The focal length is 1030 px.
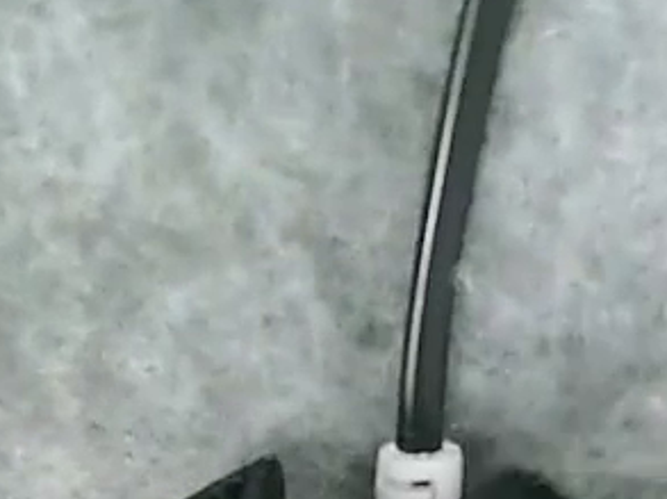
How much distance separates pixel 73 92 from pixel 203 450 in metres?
0.044

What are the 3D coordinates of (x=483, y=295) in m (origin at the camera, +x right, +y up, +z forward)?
(0.017, -0.005, 0.119)

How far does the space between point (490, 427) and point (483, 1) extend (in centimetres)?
5.0

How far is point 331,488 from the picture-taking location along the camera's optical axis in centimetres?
12.5

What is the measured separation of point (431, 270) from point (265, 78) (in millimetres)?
27

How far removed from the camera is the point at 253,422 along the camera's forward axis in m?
0.122

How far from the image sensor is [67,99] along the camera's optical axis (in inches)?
4.30

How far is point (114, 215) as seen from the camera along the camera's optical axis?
0.372ft

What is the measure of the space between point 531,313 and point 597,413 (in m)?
0.016

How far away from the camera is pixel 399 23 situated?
0.358ft

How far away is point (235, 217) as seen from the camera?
114mm

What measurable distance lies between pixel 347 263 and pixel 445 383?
0.058 feet

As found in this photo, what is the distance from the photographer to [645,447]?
126mm

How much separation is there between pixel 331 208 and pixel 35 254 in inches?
1.30

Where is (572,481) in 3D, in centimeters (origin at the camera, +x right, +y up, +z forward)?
(3.0, -2.9, 12.7)

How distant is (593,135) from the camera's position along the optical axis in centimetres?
11.4

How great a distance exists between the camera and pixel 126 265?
115 millimetres

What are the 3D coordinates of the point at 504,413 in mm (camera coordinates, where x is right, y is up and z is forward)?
(21, -20, 123)
